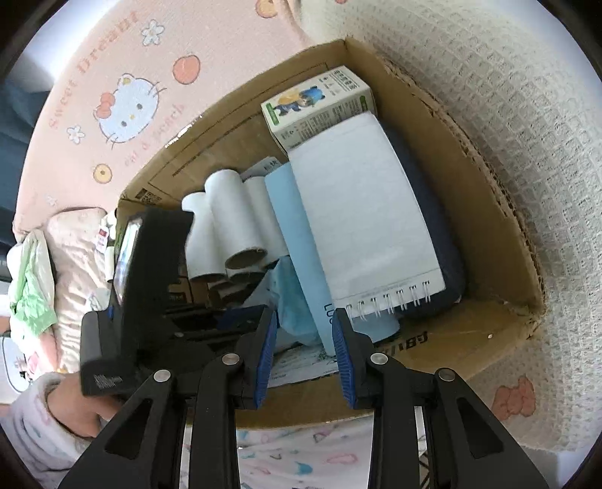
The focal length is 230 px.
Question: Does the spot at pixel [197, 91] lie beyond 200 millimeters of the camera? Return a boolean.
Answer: True

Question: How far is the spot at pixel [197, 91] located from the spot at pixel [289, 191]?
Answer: Roughly 422 millimeters.

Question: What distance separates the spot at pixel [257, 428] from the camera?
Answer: Roughly 123 millimeters.

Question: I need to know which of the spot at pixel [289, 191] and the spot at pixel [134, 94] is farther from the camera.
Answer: The spot at pixel [134, 94].

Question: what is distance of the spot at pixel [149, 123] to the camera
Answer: Roughly 379 millimeters.

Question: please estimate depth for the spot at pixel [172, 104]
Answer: Roughly 376 millimeters.

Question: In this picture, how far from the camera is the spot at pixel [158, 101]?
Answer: Roughly 352 millimeters.

